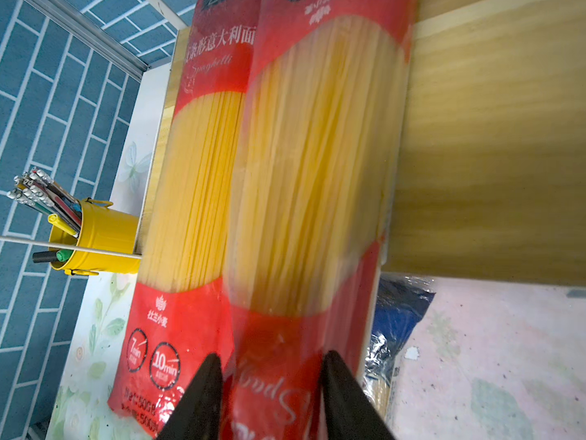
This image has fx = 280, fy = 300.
tool tip to the yellow pencil cup, distance please
A) 37.7 centimetres
B) 61.7 centimetres
C) 23.0 centimetres
-> A
